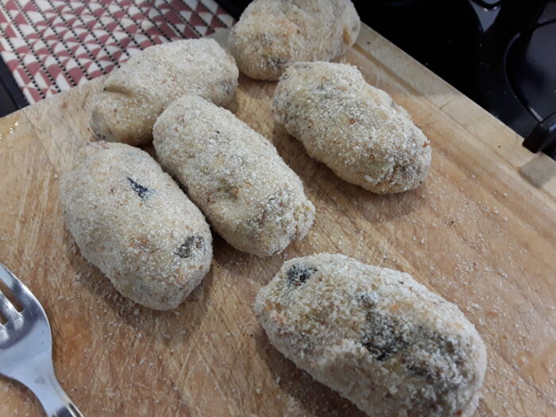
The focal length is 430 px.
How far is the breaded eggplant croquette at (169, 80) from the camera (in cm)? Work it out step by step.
Edge pixels: (89, 123), (231, 55)
Real size ≈ 8.1 cm
Size in the image = √((231 - 89)² + (123 - 55)²) = 157 px
Distance from the camera = focal length × real size / size in the image = 430 × 8.1 / 157 = 22.2 cm
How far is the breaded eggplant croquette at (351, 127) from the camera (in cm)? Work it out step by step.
Edge pixels: (284, 70), (420, 184)
Real size ≈ 8.5 cm
Size in the image = √((420 - 284)² + (184 - 70)²) = 177 px
Distance from the camera = focal length × real size / size in the image = 430 × 8.5 / 177 = 20.6 cm
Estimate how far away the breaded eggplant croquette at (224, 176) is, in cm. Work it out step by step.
Edge pixels: (172, 102), (288, 245)
Real size ≈ 8.2 cm
Size in the image = √((288 - 172)² + (245 - 102)²) = 184 px
Distance from the camera = focal length × real size / size in the image = 430 × 8.2 / 184 = 19.2 cm
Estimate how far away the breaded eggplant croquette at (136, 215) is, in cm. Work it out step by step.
Edge pixels: (71, 161), (197, 286)
Real size ≈ 7.3 cm
Size in the image = √((197 - 71)² + (286 - 161)²) = 177 px
Distance from the camera = focal length × real size / size in the image = 430 × 7.3 / 177 = 17.7 cm
